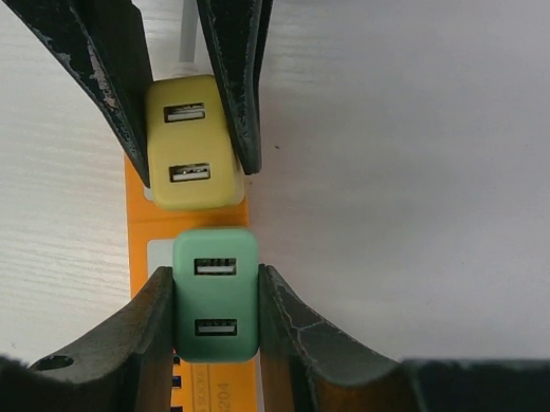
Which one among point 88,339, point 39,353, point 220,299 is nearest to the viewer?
point 88,339

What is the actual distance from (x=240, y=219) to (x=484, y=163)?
121 millimetres

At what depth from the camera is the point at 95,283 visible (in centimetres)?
21.2

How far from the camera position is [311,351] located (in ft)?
0.263

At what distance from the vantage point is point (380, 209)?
0.708 feet

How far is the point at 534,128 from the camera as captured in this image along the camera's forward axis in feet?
0.712

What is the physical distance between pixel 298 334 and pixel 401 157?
0.145 m

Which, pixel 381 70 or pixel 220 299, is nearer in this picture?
pixel 220 299

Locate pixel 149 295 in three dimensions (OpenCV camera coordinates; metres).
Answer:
(-0.031, 0.022, 0.111)

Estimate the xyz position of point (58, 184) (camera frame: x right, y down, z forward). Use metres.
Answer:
(-0.105, -0.011, 0.211)

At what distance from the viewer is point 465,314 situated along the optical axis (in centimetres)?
21.8

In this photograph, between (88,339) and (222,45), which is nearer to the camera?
(88,339)

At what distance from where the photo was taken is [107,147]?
8.31 inches

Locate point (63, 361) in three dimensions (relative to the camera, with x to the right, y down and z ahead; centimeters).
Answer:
(-3.4, 2.5, 6.9)

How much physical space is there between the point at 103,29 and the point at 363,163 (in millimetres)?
135

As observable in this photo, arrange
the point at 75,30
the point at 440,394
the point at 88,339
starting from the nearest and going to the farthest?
1. the point at 440,394
2. the point at 88,339
3. the point at 75,30

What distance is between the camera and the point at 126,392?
0.060m

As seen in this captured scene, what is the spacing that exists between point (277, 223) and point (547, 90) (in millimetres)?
132

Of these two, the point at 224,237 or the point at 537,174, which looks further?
the point at 537,174

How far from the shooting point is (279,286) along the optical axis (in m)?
0.121

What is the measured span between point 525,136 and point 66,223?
0.215 metres

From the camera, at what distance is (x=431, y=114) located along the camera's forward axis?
0.215 m

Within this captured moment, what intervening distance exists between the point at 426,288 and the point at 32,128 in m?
0.201
